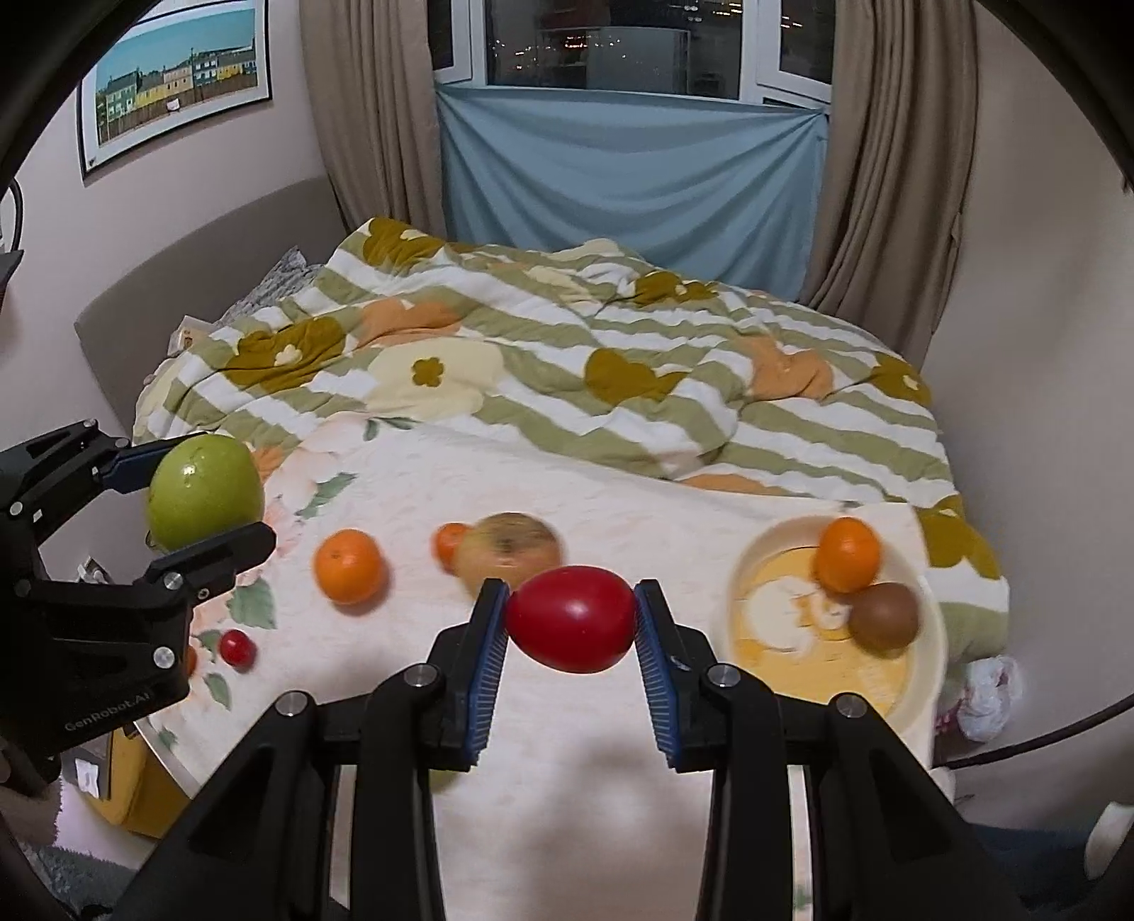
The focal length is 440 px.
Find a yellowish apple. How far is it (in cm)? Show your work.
Pixel: (507, 550)
Edge pixels: (454, 576), (550, 527)
Apparent size = sqrt((550 - 454)^2 + (576 - 527)^2) = 108 px
Real size: about 7.1 cm
Depth = focal length * real size / apparent size = 440 * 7.1 / 108 = 28.9 cm
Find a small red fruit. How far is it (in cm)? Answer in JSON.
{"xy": [236, 647], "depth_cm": 24.9}
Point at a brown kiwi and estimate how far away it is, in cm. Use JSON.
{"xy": [883, 615], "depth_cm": 24.3}
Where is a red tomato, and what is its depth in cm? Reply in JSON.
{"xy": [571, 618], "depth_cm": 10.1}
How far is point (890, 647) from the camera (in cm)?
23.9
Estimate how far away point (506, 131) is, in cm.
113.2
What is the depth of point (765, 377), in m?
0.77
